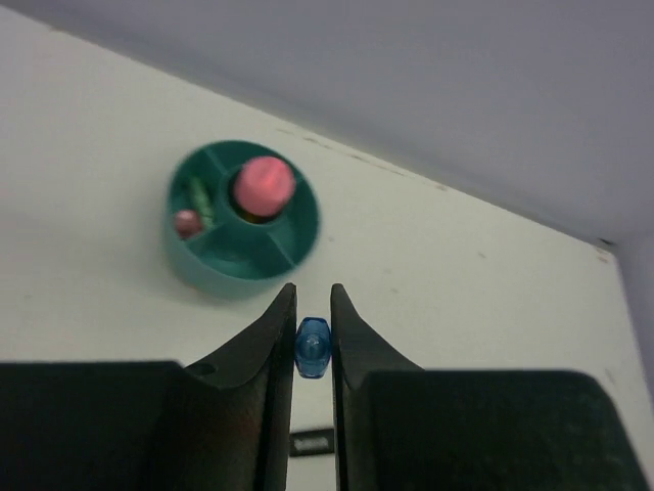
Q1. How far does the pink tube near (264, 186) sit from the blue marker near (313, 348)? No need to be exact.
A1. 23 centimetres

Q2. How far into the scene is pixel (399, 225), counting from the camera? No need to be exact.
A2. 58 centimetres

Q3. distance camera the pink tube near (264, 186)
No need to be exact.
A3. 33 centimetres

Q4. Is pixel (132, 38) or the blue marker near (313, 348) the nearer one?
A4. The blue marker near (313, 348)

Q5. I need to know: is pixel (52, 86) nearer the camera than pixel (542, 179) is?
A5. Yes

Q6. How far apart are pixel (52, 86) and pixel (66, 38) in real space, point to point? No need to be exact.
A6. 7 centimetres

